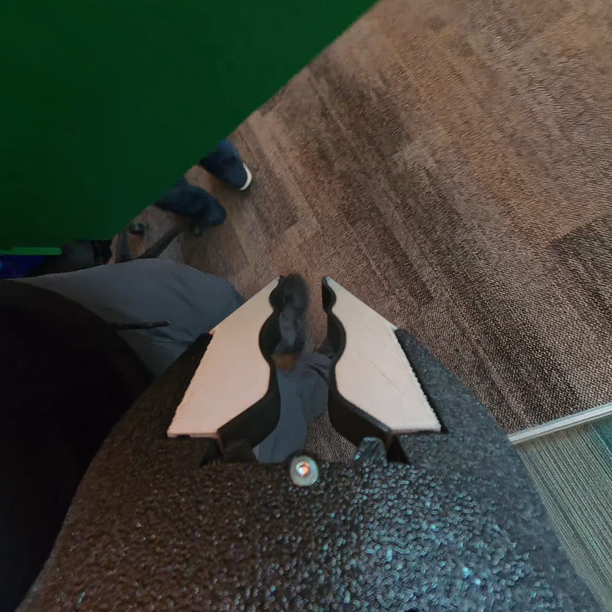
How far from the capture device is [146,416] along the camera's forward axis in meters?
0.065

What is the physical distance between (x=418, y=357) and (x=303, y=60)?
11.9 centimetres

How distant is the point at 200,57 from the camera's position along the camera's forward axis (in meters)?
0.085

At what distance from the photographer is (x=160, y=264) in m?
0.318

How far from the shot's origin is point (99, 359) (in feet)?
0.618

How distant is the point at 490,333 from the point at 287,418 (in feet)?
2.316

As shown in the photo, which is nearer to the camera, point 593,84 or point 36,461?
point 36,461

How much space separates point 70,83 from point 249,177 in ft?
3.606

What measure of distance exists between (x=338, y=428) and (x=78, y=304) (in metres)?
0.241

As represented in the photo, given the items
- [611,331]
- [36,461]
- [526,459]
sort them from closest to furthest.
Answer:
[36,461] → [611,331] → [526,459]

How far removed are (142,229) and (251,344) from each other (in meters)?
1.509

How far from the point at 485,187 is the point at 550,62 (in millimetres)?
376

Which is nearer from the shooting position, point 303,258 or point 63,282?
point 63,282

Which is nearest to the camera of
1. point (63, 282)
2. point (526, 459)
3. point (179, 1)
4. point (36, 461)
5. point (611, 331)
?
point (179, 1)

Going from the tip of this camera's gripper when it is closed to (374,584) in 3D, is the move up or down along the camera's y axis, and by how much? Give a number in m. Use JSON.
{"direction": "down", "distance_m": 0.056}

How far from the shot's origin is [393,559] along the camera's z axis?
0.134 ft

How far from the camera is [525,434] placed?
0.731 metres

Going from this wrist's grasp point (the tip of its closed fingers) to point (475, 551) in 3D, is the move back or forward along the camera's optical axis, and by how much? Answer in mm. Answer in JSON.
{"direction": "back", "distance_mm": 111}

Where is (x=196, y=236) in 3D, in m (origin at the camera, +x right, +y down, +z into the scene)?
(-0.512, -0.326, 1.198)

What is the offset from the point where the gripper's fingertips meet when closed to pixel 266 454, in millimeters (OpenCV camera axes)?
(-51, 207, 181)

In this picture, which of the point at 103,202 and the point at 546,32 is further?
the point at 546,32

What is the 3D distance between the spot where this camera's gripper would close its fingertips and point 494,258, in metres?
0.862

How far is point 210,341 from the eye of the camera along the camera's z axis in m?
0.090

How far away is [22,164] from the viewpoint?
0.337 ft

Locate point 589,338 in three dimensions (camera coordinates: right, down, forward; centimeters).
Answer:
(77.3, 9.0, 69.9)

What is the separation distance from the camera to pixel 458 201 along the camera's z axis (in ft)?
2.696

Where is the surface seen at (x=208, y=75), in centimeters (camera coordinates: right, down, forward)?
(-3.5, -8.3, 9.2)
